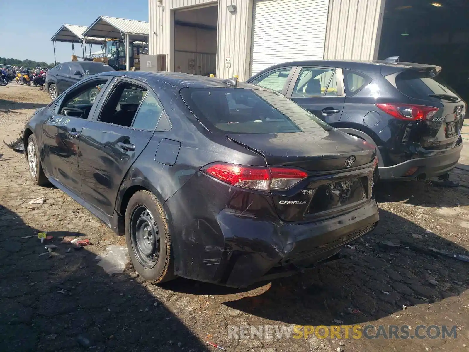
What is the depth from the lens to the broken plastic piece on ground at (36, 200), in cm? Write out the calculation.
Edges: (28, 203), (45, 199)
True span across the view ≈ 22.8 cm
Span in pixels = √((45 − 28)² + (203 − 199)²) = 17 px
Focal length ≈ 360 px
Distance = focal length × true span ÷ span in pixels = 360 × 22.8 ÷ 17 = 482.8 cm
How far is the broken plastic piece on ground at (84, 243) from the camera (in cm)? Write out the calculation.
Edges: (75, 244), (90, 242)
True span across the view ≈ 15.6 cm
Span in pixels = √((90 − 75)² + (244 − 242)²) = 15 px
Distance = focal length × true span ÷ span in pixels = 360 × 15.6 ÷ 15 = 374.4 cm
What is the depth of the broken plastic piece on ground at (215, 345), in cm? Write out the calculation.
Edges: (206, 341), (226, 350)
True span across the view ≈ 14.3 cm
Span in pixels = √((226 − 206)² + (350 − 341)²) = 22 px
Distance = focal length × true span ÷ span in pixels = 360 × 14.3 ÷ 22 = 234.0 cm
